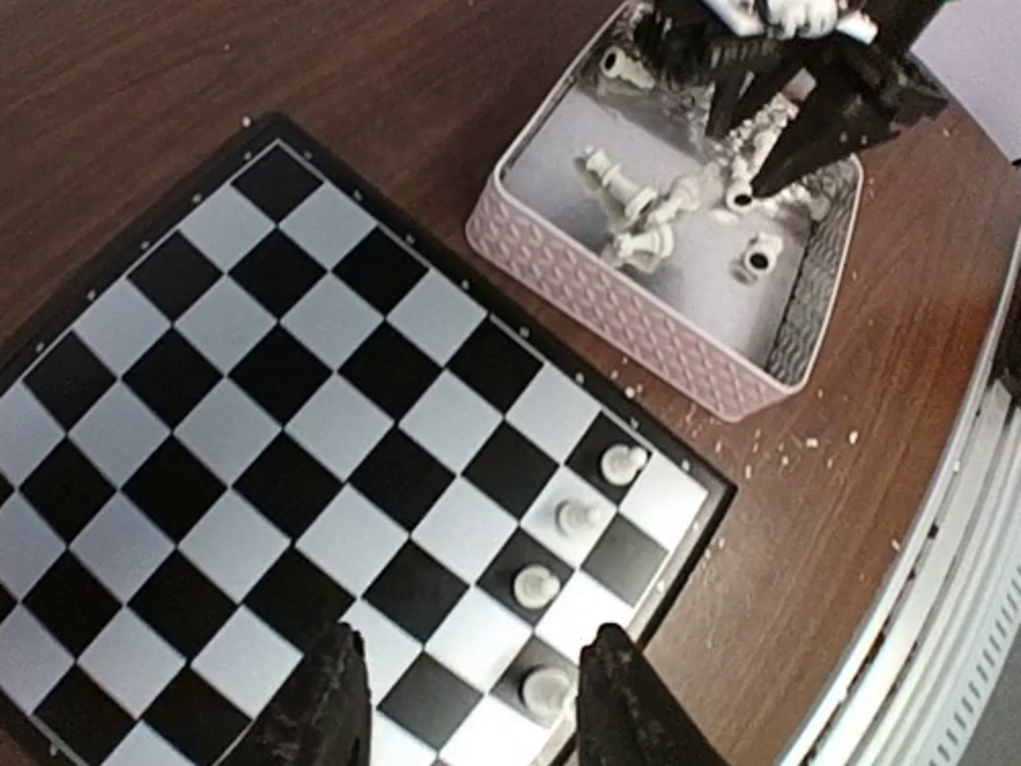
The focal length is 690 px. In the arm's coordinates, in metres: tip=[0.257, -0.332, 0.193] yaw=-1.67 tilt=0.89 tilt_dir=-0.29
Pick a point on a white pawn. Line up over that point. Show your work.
White pawn: pixel (623, 462)
Where the gripper would land: (373, 622)
Error right in the picture ~ 0.101 m
Error up in the picture ~ 0.067 m
Picture right, in the arm's axes = (cos(yaw), sin(yaw)) = (cos(-1.67), sin(-1.67)) = (-0.099, -0.995)
Picture up, in the arm's axes = (-sin(yaw), cos(yaw)) = (0.995, -0.099)
Move = error right * picture right + error up * picture up = 0.101 * (-0.099, -0.995) + 0.067 * (0.995, -0.099) = (0.057, -0.107) m
Goal = tip + move = (0.257, -0.332) + (0.057, -0.107) = (0.314, -0.439) m
Length of the move = sqrt(0.057**2 + (-0.107)**2) = 0.121 m
Lined up to begin with (within 0.02 m)? 0.121 >= 0.02, so no
